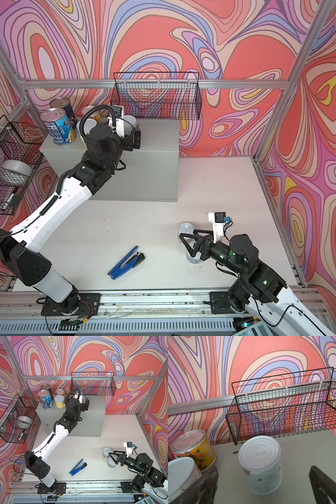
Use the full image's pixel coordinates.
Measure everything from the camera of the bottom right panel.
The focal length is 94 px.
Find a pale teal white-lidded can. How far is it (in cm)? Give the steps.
Position in the image: (260, 464)
Edges: (244, 471), (280, 458)
Size in pixels = sqrt((280 - 244)^2 + (471 - 458)^2) = 38 px
True size ≈ 6.0 cm
Distance = focal length * true size / size in pixels = 94 * 6.0 / 38 = 14.8 cm
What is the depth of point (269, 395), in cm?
35.2
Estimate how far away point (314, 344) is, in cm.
34.5
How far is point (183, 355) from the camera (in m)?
0.31
